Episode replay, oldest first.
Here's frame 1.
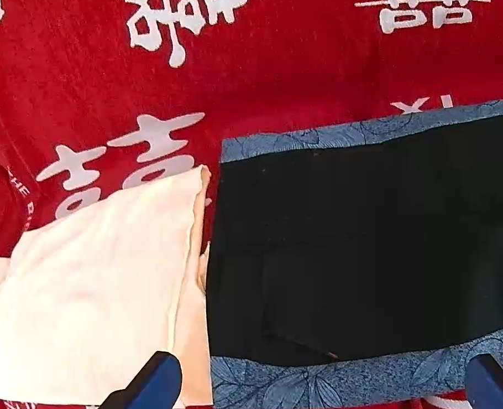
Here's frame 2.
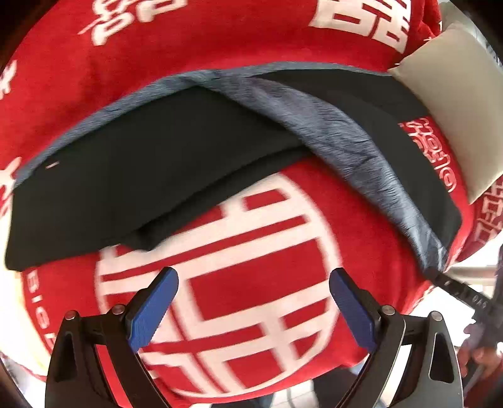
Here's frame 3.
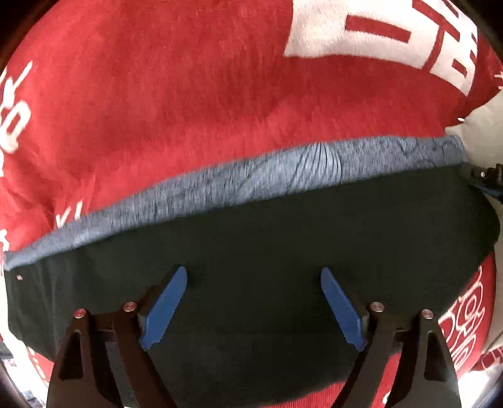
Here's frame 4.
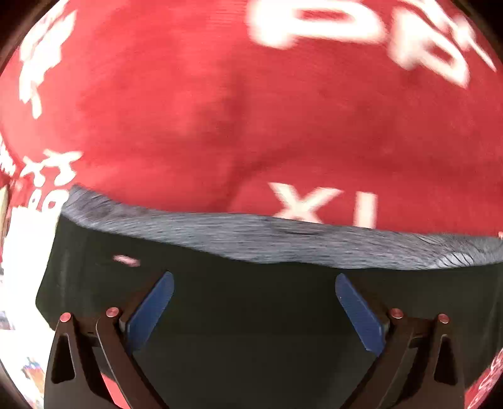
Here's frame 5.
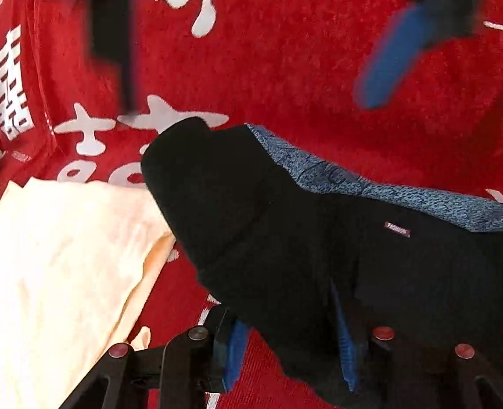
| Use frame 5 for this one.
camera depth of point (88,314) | 205 mm |
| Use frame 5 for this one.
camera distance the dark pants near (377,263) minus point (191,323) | -29 mm |
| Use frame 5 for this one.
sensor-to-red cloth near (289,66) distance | 235 mm |
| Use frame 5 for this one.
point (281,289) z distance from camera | 94 mm |
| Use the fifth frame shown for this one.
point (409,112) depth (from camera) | 212 mm |
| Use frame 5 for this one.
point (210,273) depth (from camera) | 85 mm |
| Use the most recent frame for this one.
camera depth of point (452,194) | 179 mm |
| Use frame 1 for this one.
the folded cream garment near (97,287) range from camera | 468 mm |
